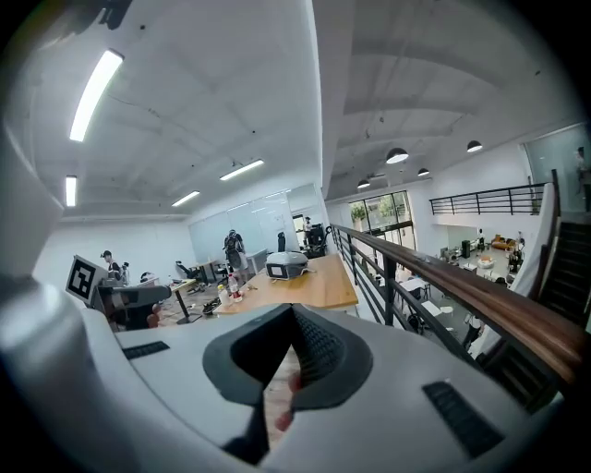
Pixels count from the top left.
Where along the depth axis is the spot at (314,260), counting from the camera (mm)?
1592 millimeters
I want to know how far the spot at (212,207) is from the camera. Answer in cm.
479.2 centimeters
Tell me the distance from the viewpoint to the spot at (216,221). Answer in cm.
478.7 centimeters
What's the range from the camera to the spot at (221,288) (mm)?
943 millimeters
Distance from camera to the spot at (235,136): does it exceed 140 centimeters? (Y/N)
Y
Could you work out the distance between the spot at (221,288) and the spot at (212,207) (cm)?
479.7 centimeters
